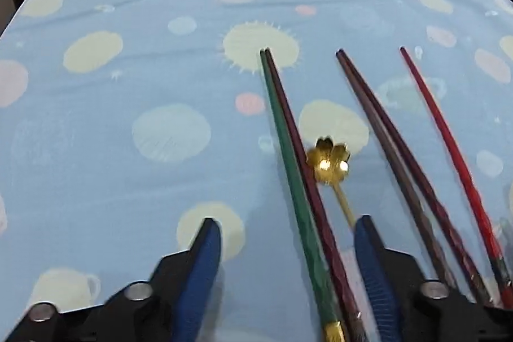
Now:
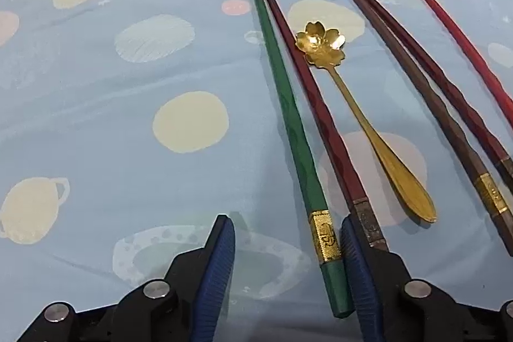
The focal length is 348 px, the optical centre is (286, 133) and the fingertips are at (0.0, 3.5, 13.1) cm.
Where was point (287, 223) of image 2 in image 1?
[298, 331]
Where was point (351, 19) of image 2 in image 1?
[357, 126]
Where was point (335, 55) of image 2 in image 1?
[341, 174]
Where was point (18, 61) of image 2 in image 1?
[31, 131]
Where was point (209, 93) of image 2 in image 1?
[227, 206]
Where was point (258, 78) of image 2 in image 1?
[272, 192]
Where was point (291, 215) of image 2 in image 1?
[300, 324]
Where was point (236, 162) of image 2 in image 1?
[255, 276]
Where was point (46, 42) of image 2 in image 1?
[59, 113]
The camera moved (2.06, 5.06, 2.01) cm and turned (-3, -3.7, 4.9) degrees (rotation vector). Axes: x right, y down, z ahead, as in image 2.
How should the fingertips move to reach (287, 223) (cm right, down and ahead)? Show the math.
Same point in image 1: (298, 331)
Lens distortion: too large to triangulate
Depth by eye ≈ 12.9 cm
Right of the camera = (x - centre x) · depth / focal length = (287 - 286) · 12.9 / 348 = 0.0 cm
Down from the camera = (y - centre y) · depth / focal length = (223 - 133) · 12.9 / 348 = 3.3 cm
From the fingertips = (right, down, depth) - fingertips = (0.0, 3.3, 12.9) - (0.0, 3.5, 13.1) = (0.0, -0.2, -0.2) cm
If I closed now, would that point be between the fingertips? yes
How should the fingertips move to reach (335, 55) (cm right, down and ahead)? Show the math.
Same point in image 1: (341, 174)
Lens distortion: small
Without the rotation = (341, 174) rotated by (3, 3.7, -4.9) degrees = (367, 150)
Disparity in y = 150 - 55 = 95 px
Pixels from centre = 150 - 133 = 17 px
Depth = (focal length · move down - pixels from centre · move ahead) / disparity = (348 · 5.06 - 17 · 2.01) / 95 = (1760.88 - 34.17) / 95 = 1726.71 / 95 = 18.2 cm
Right of the camera ≈ 2.7 cm
Down from the camera ≈ -4.2 cm
From the fingertips = (right, down, depth) - fingertips = (2.7, -4.2, 18.2) - (0.0, 3.5, 13.1) = (2.7, -7.7, 5.1) cm
If I closed now, would that point be between the fingertips? no
